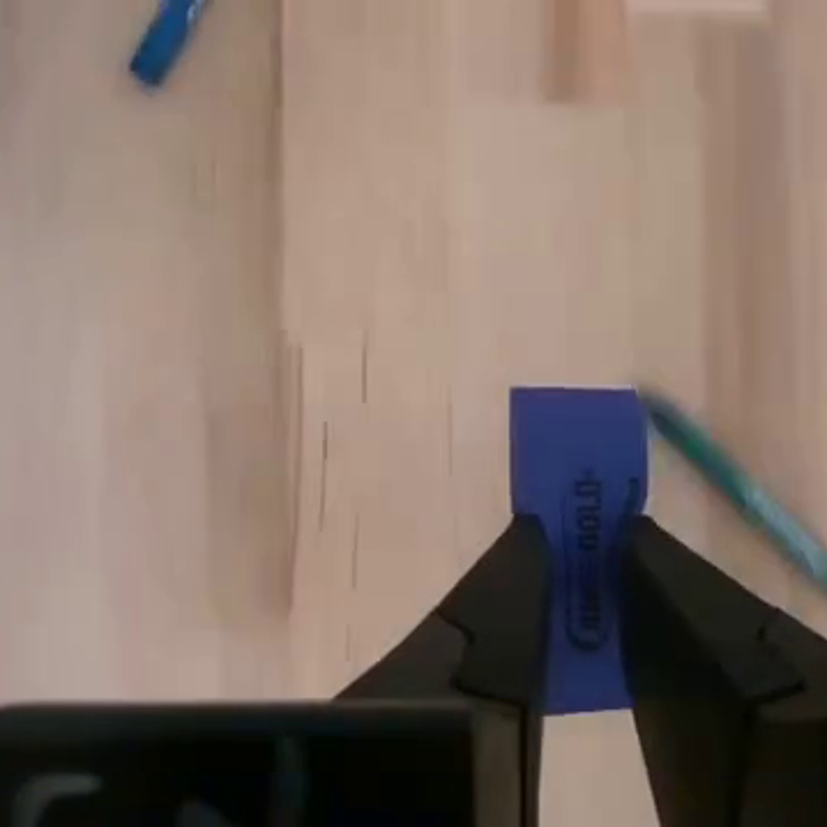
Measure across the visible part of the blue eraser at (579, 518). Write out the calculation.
True size ≈ 4.4 cm
Opposite edges: (579, 390), (579, 710)
Size in the image = 710 − 390 = 320 px
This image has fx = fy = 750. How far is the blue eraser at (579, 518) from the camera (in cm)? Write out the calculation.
Distance from the camera = focal length × true size / size in the image = 750 × 4.4 / 320 = 10.3 cm
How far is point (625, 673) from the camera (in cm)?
9.7
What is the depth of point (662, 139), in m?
0.21
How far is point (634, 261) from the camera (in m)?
0.21
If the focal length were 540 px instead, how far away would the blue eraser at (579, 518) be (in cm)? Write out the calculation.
Distance from the camera = focal length × true size / size in the image = 540 × 4.4 / 320 = 7.4 cm
